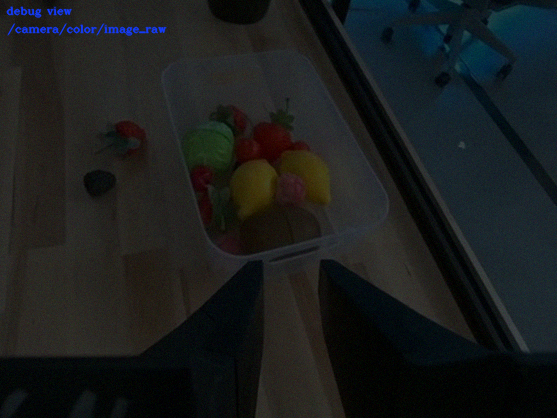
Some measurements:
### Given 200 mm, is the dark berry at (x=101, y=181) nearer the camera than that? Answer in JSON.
{"result": false}

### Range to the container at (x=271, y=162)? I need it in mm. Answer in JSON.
{"result_mm": 364}

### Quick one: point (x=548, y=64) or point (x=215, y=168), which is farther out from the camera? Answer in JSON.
{"result": "point (x=548, y=64)"}

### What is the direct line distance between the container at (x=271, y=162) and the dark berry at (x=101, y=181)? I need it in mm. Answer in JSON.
{"result_mm": 153}

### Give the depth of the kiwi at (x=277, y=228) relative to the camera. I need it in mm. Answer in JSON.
{"result_mm": 305}

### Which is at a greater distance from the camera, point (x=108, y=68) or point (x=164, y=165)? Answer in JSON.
{"result": "point (x=108, y=68)"}

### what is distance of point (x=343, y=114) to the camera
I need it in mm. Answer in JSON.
{"result_mm": 443}

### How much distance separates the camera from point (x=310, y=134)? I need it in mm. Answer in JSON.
{"result_mm": 383}

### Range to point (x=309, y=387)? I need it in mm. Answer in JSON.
{"result_mm": 287}

